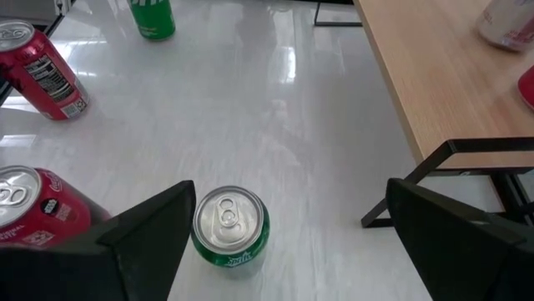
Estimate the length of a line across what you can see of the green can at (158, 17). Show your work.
True span ~ 6.2 cm
Endpoints: (136, 22), (172, 14)
Span in pixels = sqrt((172 - 136)**2 + (22 - 14)**2) = 37 px
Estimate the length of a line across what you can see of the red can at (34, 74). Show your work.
True span ~ 6.7 cm
Endpoints: (19, 91), (56, 51)
Span in pixels = sqrt((56 - 19)**2 + (91 - 51)**2) = 54 px
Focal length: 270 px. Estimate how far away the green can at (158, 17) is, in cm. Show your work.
Depth = focal length * true span / span in pixels = 270 * 6.2 / 37 = 45.2 cm
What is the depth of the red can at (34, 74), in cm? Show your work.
Depth = focal length * true span / span in pixels = 270 * 6.7 / 54 = 33.5 cm
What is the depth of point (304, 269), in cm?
31.0
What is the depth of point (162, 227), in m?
0.08
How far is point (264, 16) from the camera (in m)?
0.57
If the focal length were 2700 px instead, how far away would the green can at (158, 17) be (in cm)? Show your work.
Depth = focal length * true span / span in pixels = 2700 * 6.2 / 37 = 452.4 cm
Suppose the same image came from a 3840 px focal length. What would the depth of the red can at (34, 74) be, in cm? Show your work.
Depth = focal length * true span / span in pixels = 3840 * 6.7 / 54 = 476.4 cm
